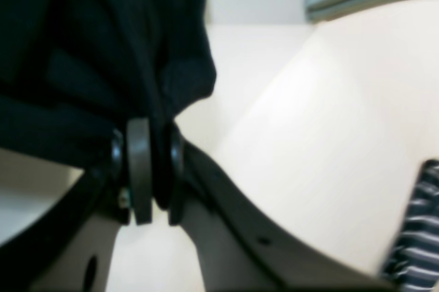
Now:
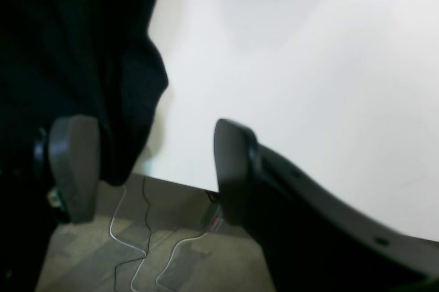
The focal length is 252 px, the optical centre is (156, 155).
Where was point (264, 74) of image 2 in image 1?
[129, 260]
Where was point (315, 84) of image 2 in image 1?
[170, 259]
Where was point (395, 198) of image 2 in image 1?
out of view
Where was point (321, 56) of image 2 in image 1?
[171, 242]
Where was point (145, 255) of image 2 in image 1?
out of view
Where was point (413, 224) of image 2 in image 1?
out of view
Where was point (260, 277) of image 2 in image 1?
out of view
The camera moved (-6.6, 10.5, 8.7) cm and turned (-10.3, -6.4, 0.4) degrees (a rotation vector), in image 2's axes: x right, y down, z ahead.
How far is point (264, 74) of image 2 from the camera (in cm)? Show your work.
In image 1: (129, 260)
Lens distortion: small
With the camera's turn undone = (129, 260) rotated by (10.3, 6.4, -0.4) degrees = (159, 210)
Disparity in y = 210 - 74 = 136 px
Pixels from centre = 210 - 155 = 55 px
Depth = (focal length · move down - pixels from centre · move ahead) / disparity = (252 · 10.5 - 55 · 8.7) / 136 = (2646 - 478.5) / 136 = 2167.5 / 136 = 15.9 cm
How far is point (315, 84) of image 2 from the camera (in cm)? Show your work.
In image 1: (170, 259)
Lens distortion: small
With the camera's turn undone = (170, 259) rotated by (10.3, 6.4, -0.4) degrees = (198, 210)
Disparity in y = 210 - 84 = 126 px
Pixels from centre = 210 - 155 = 55 px
Depth = (focal length · move down - pixels from centre · move ahead) / disparity = (252 · 10.5 - 55 · 8.7) / 126 = (2646 - 478.5) / 126 = 2167.5 / 126 = 17.2 cm
